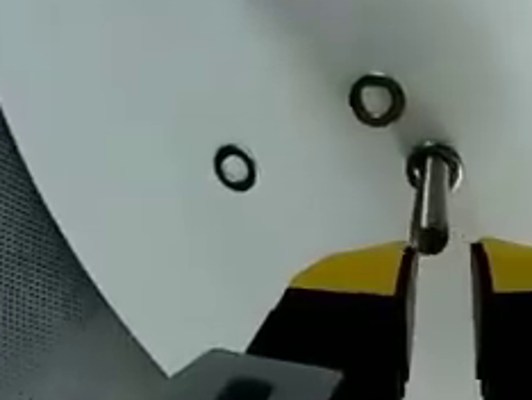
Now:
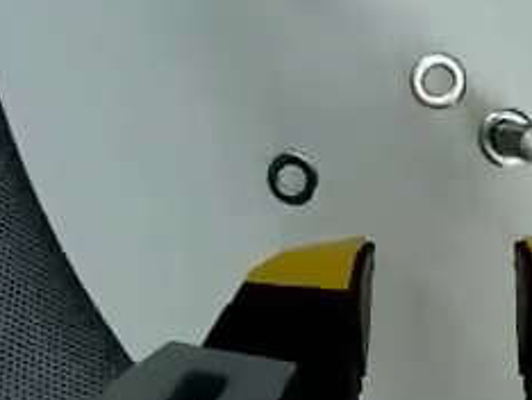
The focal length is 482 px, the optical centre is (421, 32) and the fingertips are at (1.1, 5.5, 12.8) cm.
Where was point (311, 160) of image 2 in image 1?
[251, 153]
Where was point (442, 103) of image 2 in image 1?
[379, 120]
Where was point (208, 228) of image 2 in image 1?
[162, 204]
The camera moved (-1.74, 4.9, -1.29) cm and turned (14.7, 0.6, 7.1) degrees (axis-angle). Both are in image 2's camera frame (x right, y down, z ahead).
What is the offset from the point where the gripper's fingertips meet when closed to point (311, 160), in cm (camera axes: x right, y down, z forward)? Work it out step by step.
In image 1: (251, 153)
Lens distortion: large, but it has little effect on this depth
With the camera's turn undone = (251, 153) rotated by (-14.7, -0.6, -7.1) degrees = (252, 321)
Disparity in y = 321 - 160 = 161 px
Pixels from centre = 321 - 32 = 289 px
Depth = (focal length · move down - pixels from centre · move ahead) / disparity = (482 · 4.9 - 289 · (-1.29)) / 161 = (2361.8 - (-372.81)) / 161 = 2734.61 / 161 = 17.0 cm
Right of the camera ≈ -4.1 cm
Down from the camera ≈ 4.7 cm
From the fingertips = (right, down, depth) - fingertips = (-4.1, 4.7, 17.0) - (1.1, 5.5, 12.8) = (-5.2, -0.8, 4.2) cm
Would closing now pinch that exact spot? no
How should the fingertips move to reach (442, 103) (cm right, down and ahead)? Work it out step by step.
In image 1: (379, 120)
Lens distortion: small
With the camera's turn undone = (379, 120) rotated by (-14.7, -0.6, -7.1) degrees = (390, 263)
Disparity in y = 263 - 103 = 160 px
Pixels from centre = 263 - 32 = 231 px
Depth = (focal length · move down - pixels from centre · move ahead) / disparity = (482 · 4.9 - 231 · (-1.29)) / 160 = (2361.8 - (-297.99)) / 160 = 2659.79 / 160 = 16.6 cm
Right of the camera = (x - centre x) · depth / focal length = (442 - 421) · 16.6 / 482 = 0.7 cm
Down from the camera = (y - centre y) · depth / focal length = (103 - 32) · 16.6 / 482 = 2.4 cm
From the fingertips = (right, down, depth) - fingertips = (0.7, 2.4, 16.6) - (1.1, 5.5, 12.8) = (-0.4, -3.1, 3.8) cm
Would closing now pinch that exact spot? no
